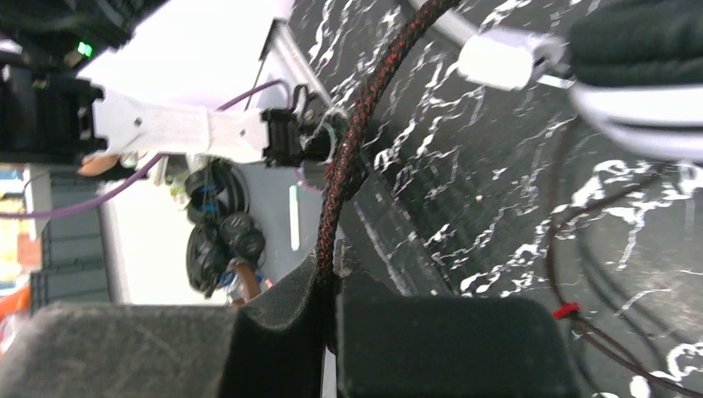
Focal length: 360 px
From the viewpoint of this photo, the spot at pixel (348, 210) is 22.4 inches away.
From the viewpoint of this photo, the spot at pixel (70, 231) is 84.1 inches away.
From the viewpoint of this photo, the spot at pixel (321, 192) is 24.8 inches away.
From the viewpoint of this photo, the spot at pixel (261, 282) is 32.1 inches away.
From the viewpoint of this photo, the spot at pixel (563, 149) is 12.7 inches away.
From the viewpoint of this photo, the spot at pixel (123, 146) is 13.7 inches away.
